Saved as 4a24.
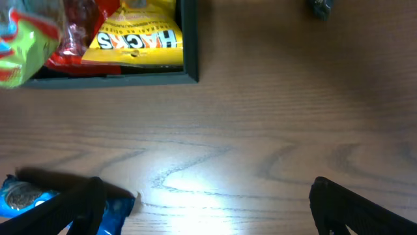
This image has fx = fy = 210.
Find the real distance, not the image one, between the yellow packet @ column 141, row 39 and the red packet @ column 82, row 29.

7.3 cm

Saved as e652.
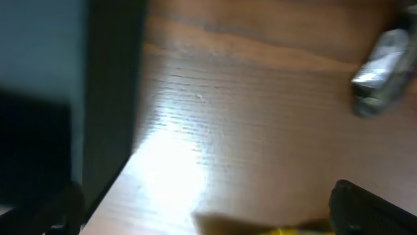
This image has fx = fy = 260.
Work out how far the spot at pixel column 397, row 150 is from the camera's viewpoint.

20.4 cm

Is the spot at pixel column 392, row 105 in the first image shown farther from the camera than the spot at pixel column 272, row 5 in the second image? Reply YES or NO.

YES

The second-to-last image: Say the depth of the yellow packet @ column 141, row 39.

22.4 cm

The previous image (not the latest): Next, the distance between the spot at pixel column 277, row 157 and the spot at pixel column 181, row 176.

12.8 cm

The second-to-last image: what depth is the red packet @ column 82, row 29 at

23.6 cm

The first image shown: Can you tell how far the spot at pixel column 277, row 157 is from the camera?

27.1 cm

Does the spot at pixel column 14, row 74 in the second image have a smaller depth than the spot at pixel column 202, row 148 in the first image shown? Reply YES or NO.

YES

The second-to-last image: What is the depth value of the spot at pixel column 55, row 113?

29.0 cm

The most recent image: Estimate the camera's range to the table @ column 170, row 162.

22.3 cm

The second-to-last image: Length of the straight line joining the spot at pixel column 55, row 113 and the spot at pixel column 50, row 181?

9.7 cm

